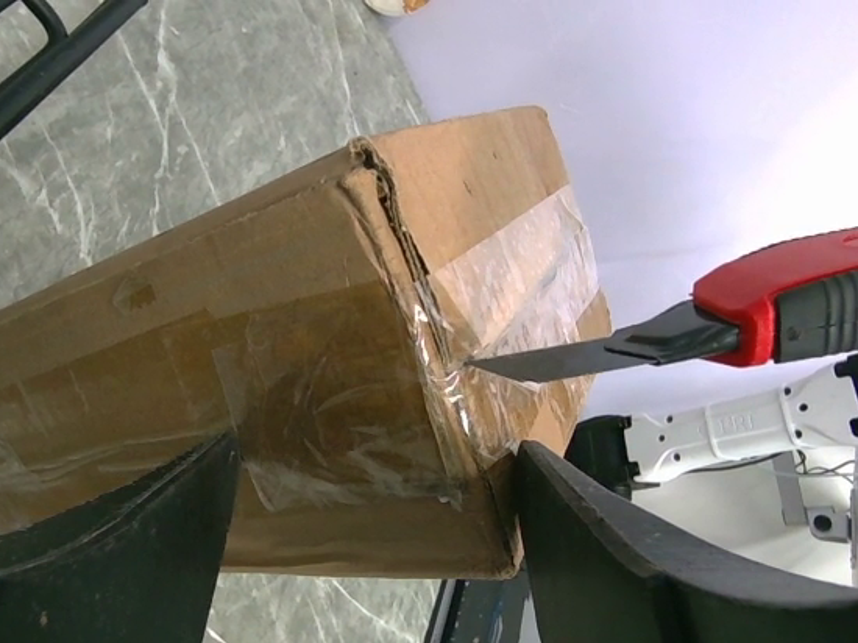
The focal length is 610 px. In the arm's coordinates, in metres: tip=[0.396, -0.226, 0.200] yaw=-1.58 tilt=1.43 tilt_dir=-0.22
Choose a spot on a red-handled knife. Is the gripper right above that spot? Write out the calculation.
Red-handled knife: pixel (810, 297)
Spot straight below the gripper: (373, 451)
Offset right in the image: about 0.005 m
Offset up in the image: about 0.013 m
Image right, in the arm's axes = (cos(yaw), sin(yaw)) = (cos(-1.58), sin(-1.58)) = (-0.009, -1.000)
Image up, in the arm's axes = (-sin(yaw), cos(yaw)) = (1.000, -0.009)
Move = offset right * image right + offset up * image up = 0.005 * (-0.009, -1.000) + 0.013 * (1.000, -0.009) = (0.013, -0.005) m
Goal = tip + move = (0.396, -0.226) + (0.013, -0.005) = (0.409, -0.231) m
Length of the move = sqrt(0.013^2 + (-0.005)^2) = 0.014 m
Lined up (within 0.02 m)? 0.014 < 0.02, so yes
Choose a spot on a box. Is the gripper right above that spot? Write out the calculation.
Box: pixel (311, 319)
Spot straight below the gripper: (373, 451)
Offset right in the image: about -0.036 m
Offset up in the image: about 0.016 m
Image right, in the arm's axes = (cos(yaw), sin(yaw)) = (cos(-1.58), sin(-1.58)) = (-0.009, -1.000)
Image up, in the arm's axes = (-sin(yaw), cos(yaw)) = (1.000, -0.009)
Move = offset right * image right + offset up * image up = -0.036 * (-0.009, -1.000) + 0.016 * (1.000, -0.009) = (0.016, 0.036) m
Goal = tip + move = (0.396, -0.226) + (0.016, 0.036) = (0.412, -0.190) m
Length of the move = sqrt(0.016^2 + 0.036^2) = 0.039 m
Lined up (within 0.02 m)? 0.039 >= 0.02, so no
